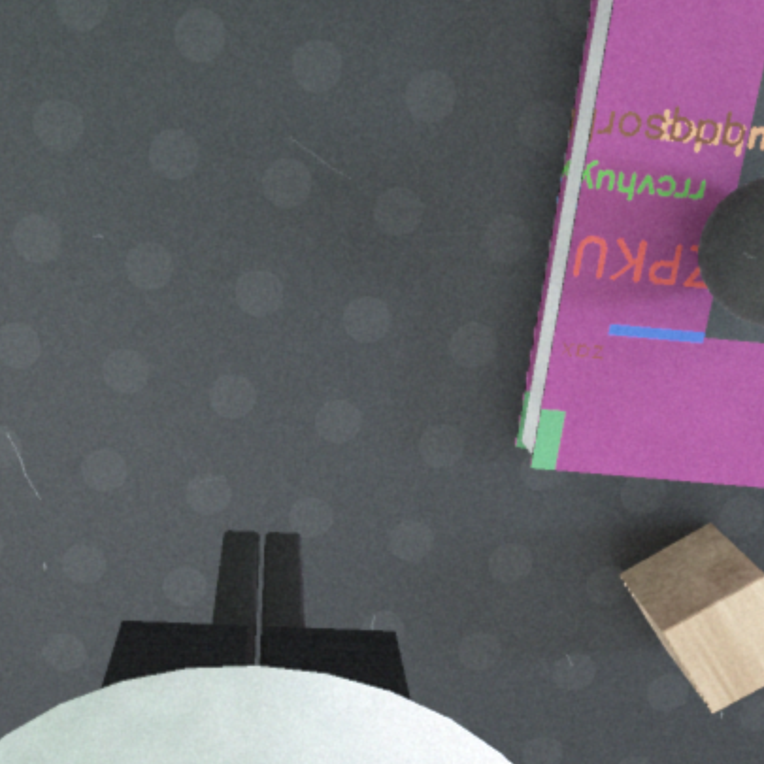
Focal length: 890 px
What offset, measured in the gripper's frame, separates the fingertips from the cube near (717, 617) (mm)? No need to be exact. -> right: 124, down: 60 and forward: 92
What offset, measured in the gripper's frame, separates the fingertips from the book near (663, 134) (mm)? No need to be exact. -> right: 101, up: 70 and forward: 106
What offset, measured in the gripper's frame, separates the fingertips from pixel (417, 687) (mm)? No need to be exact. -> right: 48, down: 105 and forward: 123
